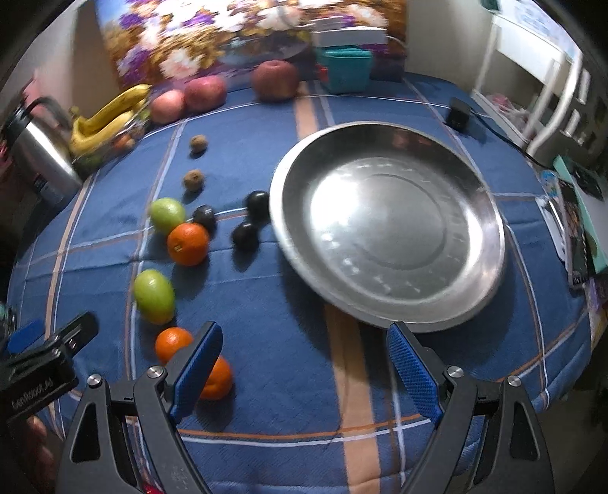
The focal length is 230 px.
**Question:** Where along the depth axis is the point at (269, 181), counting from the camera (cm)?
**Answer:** 24.1

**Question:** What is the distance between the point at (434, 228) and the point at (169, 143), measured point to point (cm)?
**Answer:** 39.3

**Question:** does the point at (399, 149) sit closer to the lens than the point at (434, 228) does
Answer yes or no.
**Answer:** No.

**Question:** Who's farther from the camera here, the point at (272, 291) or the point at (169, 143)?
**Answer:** point at (169, 143)

